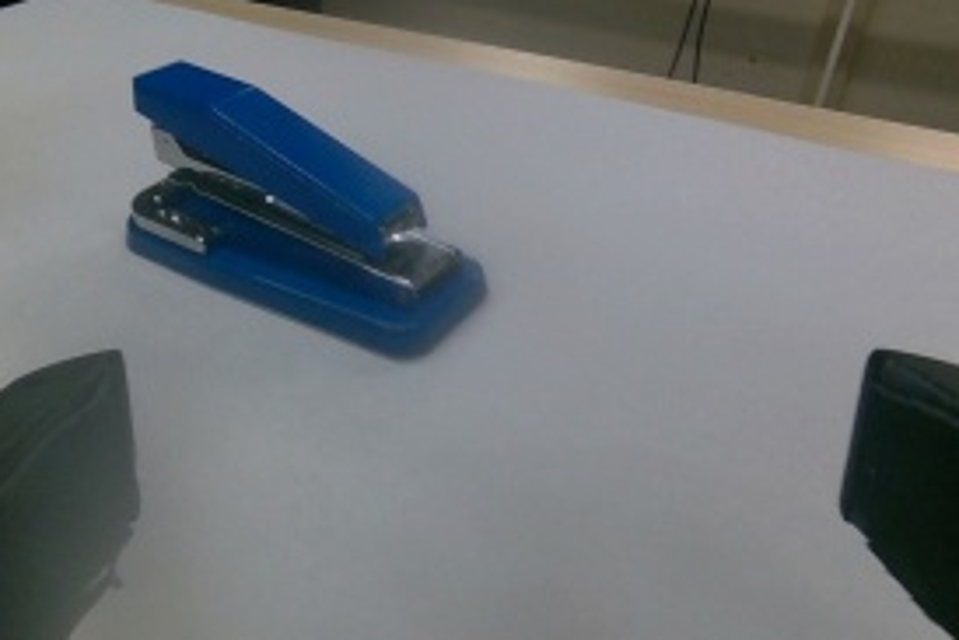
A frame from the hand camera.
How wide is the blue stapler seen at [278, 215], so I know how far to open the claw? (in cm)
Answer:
about 5.8 centimetres
